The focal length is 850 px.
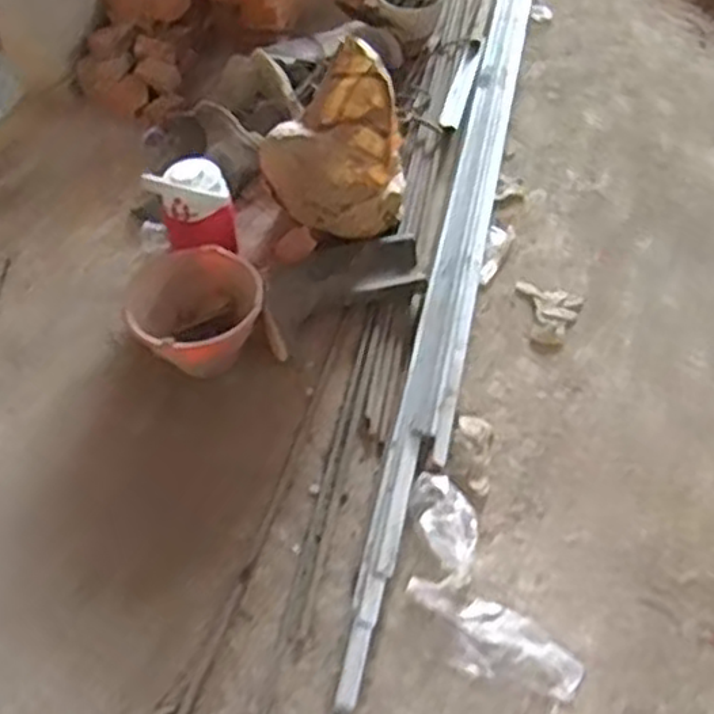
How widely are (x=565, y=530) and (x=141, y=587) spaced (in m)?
0.74

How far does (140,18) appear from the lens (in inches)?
90.83

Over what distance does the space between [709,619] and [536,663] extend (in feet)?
0.98

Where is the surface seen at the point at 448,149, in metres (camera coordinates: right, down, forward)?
(0.236, -0.533, 2.166)

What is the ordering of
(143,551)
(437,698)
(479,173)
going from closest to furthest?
(437,698) < (143,551) < (479,173)

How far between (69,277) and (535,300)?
3.458ft

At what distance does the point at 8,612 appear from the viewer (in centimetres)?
148.0

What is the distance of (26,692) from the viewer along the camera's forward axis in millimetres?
1395

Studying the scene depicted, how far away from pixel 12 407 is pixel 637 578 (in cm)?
121.6

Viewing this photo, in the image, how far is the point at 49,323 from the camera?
1855 mm

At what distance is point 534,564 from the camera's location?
4.932 ft

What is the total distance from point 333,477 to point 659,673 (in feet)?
2.04

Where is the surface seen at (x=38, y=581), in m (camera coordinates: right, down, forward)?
(-0.551, 0.386, 1.509)

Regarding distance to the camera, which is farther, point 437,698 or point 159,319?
point 159,319

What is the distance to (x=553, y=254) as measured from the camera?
197.0 centimetres

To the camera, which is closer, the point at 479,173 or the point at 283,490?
the point at 283,490

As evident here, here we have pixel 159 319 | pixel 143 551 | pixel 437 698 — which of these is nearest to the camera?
pixel 437 698

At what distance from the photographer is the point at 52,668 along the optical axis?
1.42 m

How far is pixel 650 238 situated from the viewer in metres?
1.98

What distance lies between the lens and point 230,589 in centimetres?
148.1

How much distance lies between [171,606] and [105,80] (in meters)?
1.47

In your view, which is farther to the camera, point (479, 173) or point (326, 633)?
point (479, 173)

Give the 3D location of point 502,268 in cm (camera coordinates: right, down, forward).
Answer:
(33.2, -20.4, 194.5)
